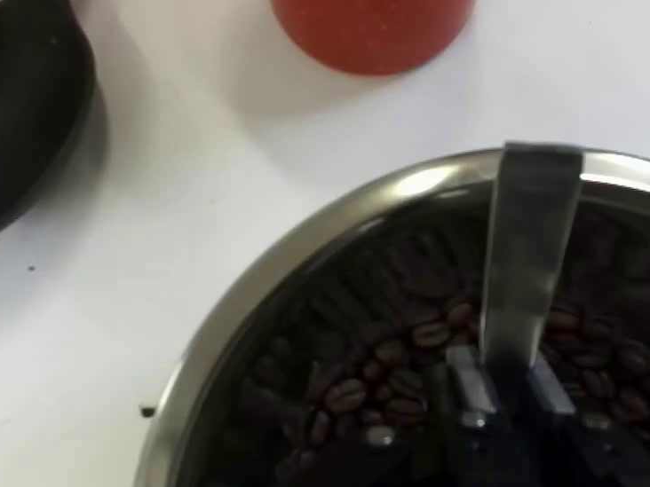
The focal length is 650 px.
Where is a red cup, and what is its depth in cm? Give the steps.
Pixel: (367, 36)
Edge pixels: (291, 37), (455, 37)
Size in the image = 455 − 291 = 164 px
Real size ≈ 6.1 cm
Depth = focal length × real size ÷ size in the image = 650 × 6.1 ÷ 164 = 24.2 cm
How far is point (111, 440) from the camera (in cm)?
23.5
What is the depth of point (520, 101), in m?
0.249
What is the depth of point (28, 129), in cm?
22.4
